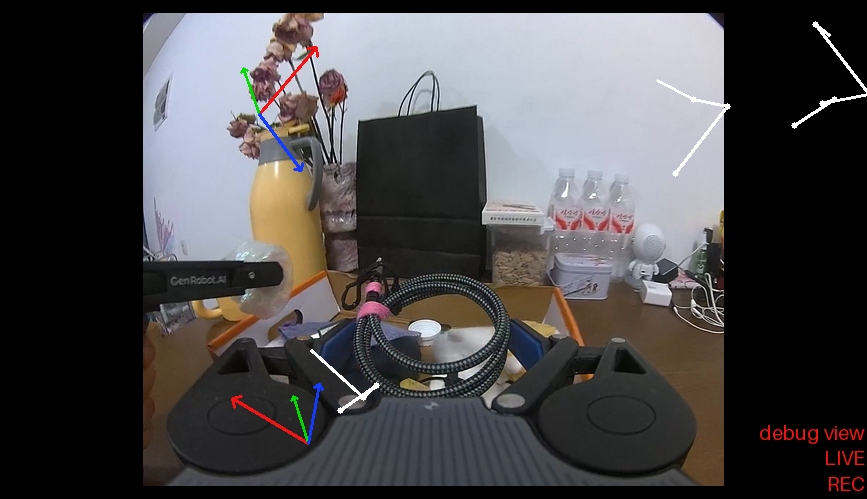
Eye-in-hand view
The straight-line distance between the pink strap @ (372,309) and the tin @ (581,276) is 15.7 inches.
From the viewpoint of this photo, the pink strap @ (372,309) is 5.4 inches away.
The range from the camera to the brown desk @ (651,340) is 11.0 inches.
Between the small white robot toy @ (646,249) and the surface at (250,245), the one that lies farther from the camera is the small white robot toy @ (646,249).
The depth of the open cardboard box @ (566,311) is 9.8 inches.
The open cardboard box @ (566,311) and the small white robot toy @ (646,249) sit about 13.7 inches from each other.
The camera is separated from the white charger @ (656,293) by 14.2 inches.
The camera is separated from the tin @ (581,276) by 16.4 inches.
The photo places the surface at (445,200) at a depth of 18.7 inches.
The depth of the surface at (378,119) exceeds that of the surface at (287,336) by 9.0 inches.
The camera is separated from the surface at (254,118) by 19.9 inches.
